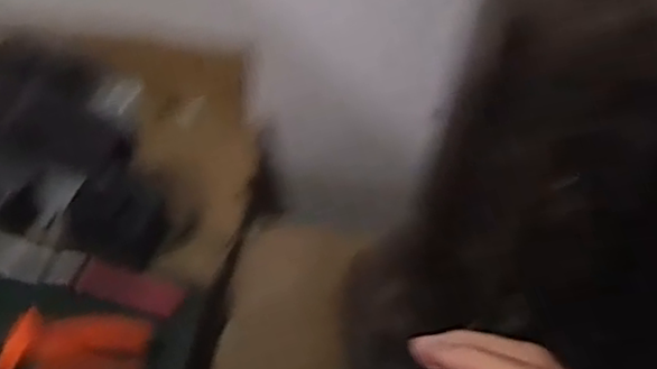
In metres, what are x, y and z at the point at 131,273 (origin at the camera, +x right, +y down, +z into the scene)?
(-0.171, 0.076, 0.647)

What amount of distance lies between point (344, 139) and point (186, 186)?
0.15 meters

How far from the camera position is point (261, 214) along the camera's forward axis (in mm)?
742

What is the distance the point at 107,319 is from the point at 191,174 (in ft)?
0.56

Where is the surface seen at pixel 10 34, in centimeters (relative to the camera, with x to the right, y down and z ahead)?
(-32.4, -15.4, 75.4)

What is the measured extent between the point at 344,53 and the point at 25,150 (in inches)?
12.23

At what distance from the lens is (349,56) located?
690mm

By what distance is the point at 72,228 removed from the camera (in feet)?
2.14

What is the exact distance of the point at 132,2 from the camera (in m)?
0.73

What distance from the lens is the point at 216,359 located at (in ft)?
2.07

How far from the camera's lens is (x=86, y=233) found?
2.134 ft

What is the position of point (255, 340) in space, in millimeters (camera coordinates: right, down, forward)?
(-63, 130, 640)

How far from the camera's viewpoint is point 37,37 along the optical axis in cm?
75.3

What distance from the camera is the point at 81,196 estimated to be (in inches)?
26.43

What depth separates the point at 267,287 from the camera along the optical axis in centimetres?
67.8
